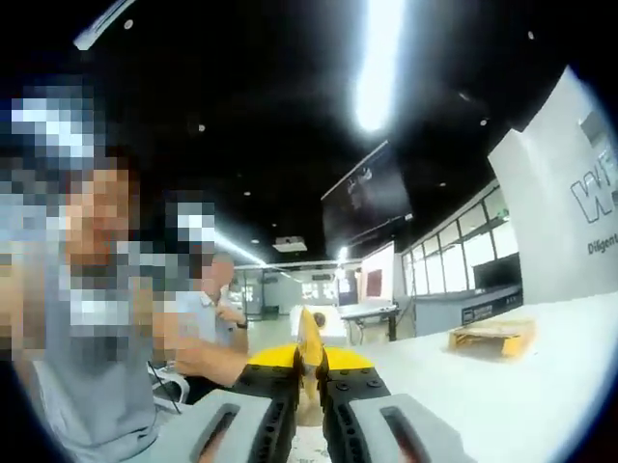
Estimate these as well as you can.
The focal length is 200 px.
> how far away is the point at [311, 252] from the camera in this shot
about 213.9 inches
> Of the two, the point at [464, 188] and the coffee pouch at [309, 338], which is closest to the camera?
the coffee pouch at [309, 338]
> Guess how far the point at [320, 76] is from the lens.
about 56.2 inches
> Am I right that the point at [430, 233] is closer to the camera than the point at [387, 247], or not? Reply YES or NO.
NO
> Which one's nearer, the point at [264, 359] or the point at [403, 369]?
the point at [264, 359]
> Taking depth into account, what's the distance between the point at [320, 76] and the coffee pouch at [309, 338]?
about 86.0 inches
